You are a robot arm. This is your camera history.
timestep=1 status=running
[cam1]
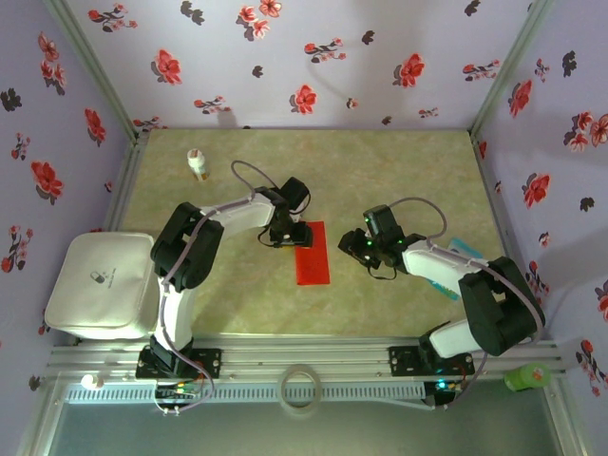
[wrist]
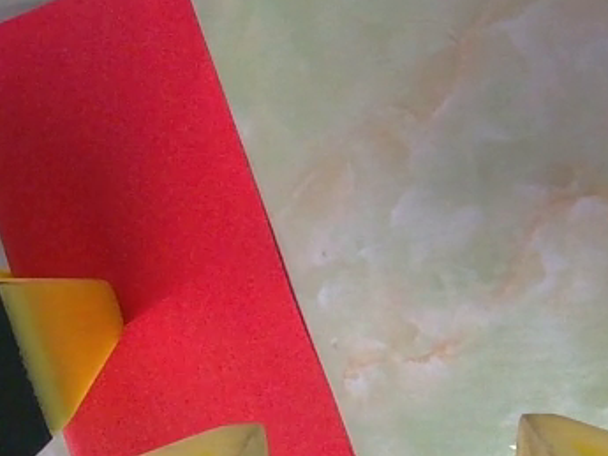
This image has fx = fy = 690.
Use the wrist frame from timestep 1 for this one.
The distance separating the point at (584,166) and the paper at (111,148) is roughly 0.131 m.
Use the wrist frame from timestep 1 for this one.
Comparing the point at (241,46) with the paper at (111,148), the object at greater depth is the paper at (111,148).
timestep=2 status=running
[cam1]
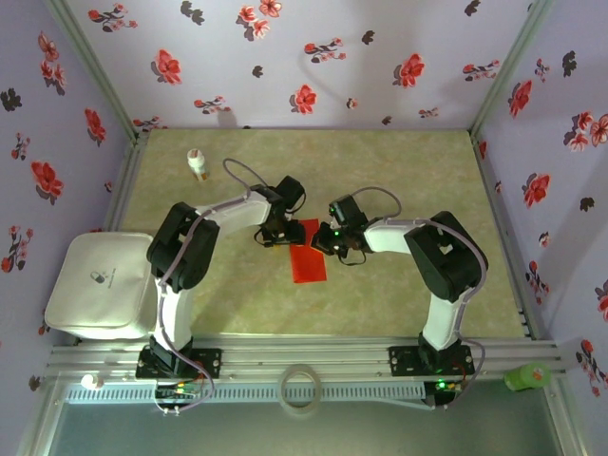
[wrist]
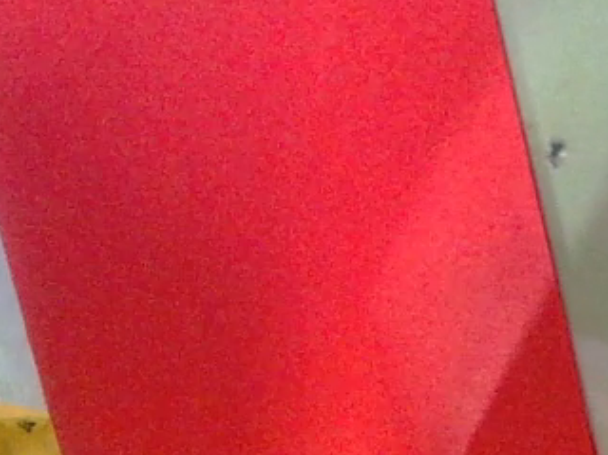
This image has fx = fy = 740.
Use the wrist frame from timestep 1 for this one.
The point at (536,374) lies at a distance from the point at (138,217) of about 0.115 m.
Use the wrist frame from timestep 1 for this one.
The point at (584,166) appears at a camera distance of 0.106 m.
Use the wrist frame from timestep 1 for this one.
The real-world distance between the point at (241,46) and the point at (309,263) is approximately 0.050 m.
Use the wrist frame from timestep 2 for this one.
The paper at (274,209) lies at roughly 0.095 m from the camera.
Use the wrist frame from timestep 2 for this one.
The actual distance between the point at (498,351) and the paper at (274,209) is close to 0.034 m.
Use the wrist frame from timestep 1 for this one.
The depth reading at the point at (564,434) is 0.082 m.
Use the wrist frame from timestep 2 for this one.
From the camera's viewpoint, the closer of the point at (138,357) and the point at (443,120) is the point at (443,120).
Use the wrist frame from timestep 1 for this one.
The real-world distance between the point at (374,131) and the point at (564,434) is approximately 0.069 m.
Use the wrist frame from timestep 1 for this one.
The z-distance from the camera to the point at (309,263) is 0.152 m.
